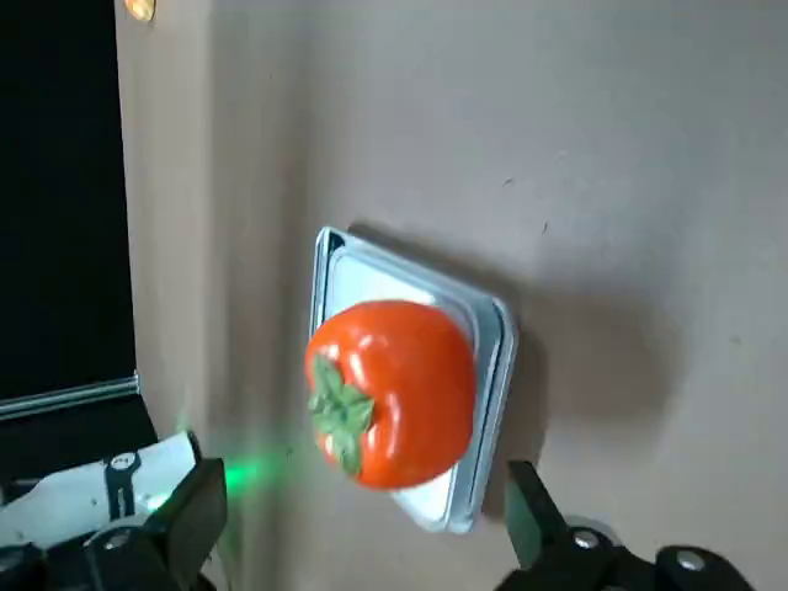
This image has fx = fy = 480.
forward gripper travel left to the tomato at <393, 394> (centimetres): 3.5
